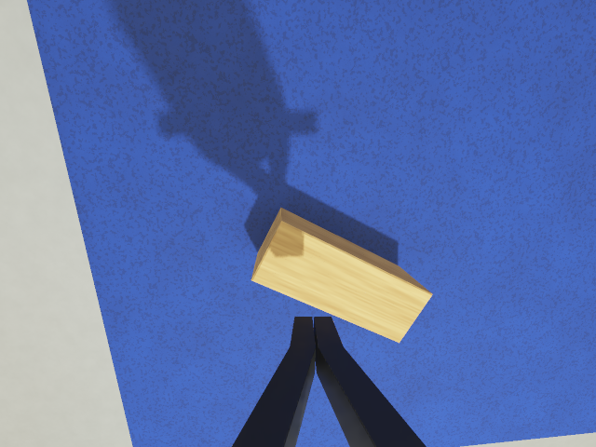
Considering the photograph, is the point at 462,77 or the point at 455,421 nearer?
the point at 462,77

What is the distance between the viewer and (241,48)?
18.0cm

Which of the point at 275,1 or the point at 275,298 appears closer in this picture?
the point at 275,1

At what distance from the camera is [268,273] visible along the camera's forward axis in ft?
0.545

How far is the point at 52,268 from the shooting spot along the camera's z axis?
0.885m

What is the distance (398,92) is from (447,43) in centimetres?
5.3

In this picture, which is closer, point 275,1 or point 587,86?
point 275,1

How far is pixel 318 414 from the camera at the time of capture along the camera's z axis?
0.275 m

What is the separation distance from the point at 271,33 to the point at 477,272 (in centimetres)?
29.6

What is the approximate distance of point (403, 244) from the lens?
0.231 m

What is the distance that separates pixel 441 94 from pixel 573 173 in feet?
0.527

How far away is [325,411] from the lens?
274 mm

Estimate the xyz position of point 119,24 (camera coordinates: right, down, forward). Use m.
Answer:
(-0.130, -0.145, 0.170)

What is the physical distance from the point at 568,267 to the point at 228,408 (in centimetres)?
40.6

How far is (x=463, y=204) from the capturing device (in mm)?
226

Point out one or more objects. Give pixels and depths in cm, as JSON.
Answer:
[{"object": "block", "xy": [338, 277], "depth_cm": 17.1}]

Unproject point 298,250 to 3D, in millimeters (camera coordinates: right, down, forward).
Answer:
(0, 19, 164)

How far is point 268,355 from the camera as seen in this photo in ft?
0.817
